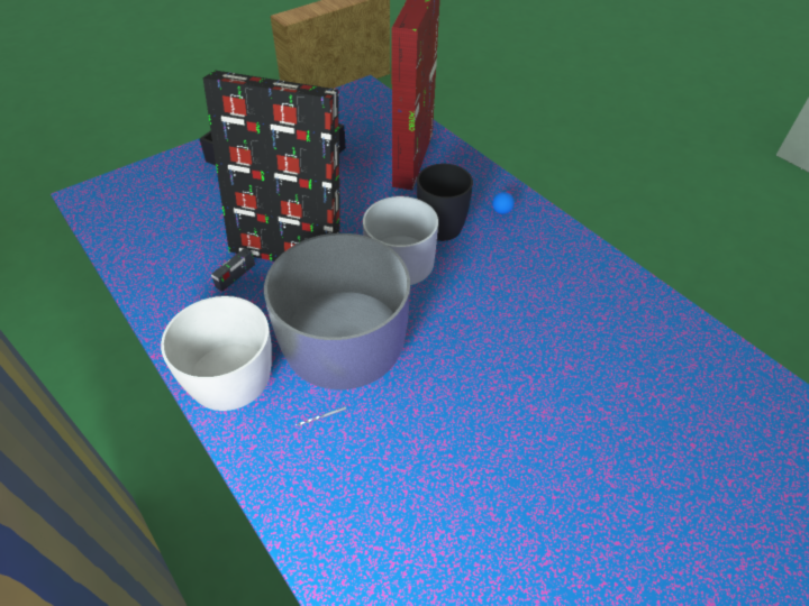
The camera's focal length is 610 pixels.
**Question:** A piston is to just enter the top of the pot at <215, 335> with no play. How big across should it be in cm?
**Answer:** 10.8

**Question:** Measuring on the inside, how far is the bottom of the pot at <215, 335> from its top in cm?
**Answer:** 7.5

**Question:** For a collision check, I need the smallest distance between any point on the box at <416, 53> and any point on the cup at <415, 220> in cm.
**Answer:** 10.8

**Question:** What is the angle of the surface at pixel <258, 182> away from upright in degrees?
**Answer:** 10

